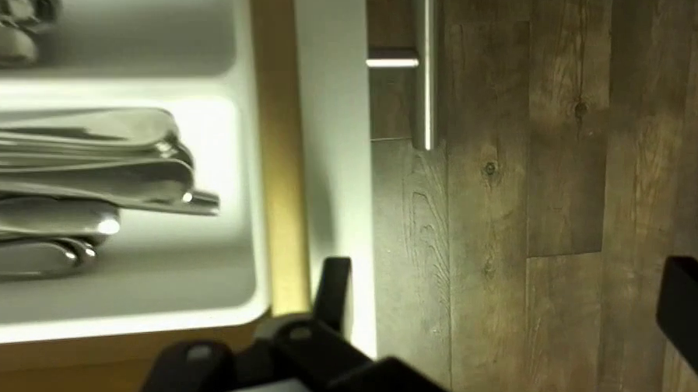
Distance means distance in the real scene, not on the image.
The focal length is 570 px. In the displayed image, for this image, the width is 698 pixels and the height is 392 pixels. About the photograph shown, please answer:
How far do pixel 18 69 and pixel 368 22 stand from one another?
80.5 cm

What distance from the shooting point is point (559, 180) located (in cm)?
102.8

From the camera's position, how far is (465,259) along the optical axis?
1.048 meters

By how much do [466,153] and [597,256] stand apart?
0.335 metres

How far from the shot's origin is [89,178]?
0.283 m

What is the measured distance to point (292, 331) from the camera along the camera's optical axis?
0.115 metres

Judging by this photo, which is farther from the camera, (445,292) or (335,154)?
(445,292)

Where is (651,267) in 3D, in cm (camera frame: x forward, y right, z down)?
(107.0, 59.7, 14.0)

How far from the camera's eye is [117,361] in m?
0.299

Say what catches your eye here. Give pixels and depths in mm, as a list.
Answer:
- wood floor (563,312): 1080 mm

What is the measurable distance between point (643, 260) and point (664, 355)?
0.222 m

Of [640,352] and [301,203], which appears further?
[640,352]

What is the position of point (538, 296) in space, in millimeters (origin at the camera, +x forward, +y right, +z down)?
(1070, 369, 196)

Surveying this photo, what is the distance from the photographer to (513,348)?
3.575 ft

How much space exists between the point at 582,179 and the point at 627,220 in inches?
5.05

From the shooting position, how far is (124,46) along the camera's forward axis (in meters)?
0.265

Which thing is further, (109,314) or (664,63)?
(664,63)

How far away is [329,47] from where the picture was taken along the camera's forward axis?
0.558 feet
